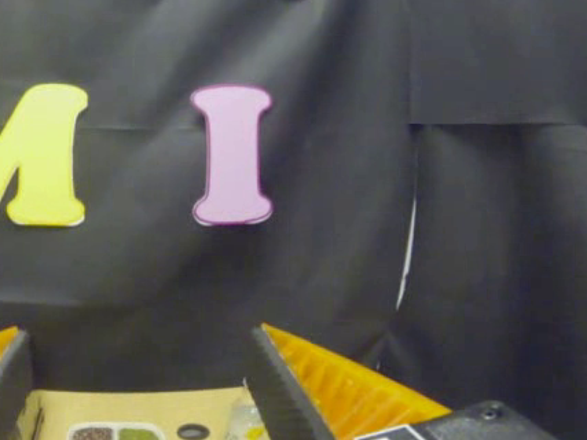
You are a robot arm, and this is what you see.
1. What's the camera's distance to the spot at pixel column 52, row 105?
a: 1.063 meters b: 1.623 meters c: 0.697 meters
c
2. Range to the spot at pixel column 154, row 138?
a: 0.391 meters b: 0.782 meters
b
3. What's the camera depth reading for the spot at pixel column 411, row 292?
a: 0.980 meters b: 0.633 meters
a
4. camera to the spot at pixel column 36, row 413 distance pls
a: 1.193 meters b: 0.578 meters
b
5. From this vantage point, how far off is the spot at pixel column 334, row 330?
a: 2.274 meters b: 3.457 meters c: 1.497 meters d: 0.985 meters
d
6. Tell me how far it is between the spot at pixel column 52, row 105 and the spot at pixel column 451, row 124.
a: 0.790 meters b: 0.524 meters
a
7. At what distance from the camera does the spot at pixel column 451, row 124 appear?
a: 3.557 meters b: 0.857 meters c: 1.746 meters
b
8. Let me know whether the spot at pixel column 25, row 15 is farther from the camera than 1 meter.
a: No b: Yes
a
